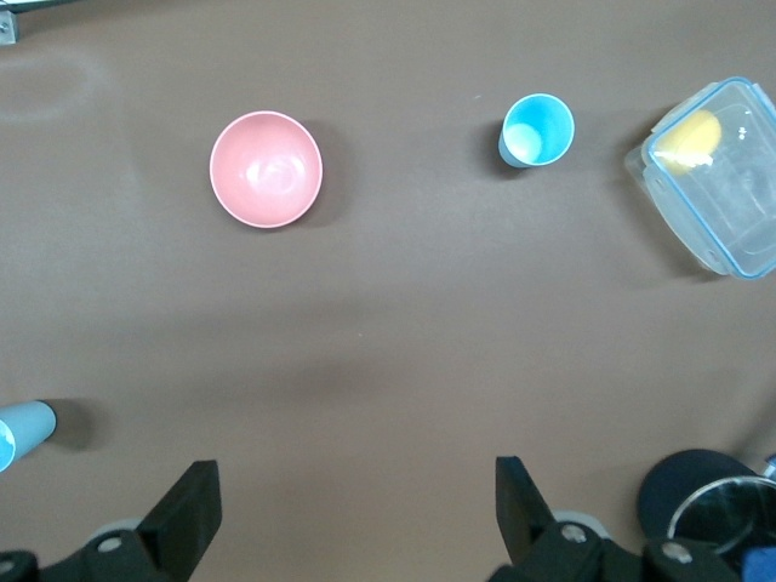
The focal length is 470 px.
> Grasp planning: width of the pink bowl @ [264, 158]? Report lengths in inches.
5.2 in
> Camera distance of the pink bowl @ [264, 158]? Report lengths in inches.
23.1 in
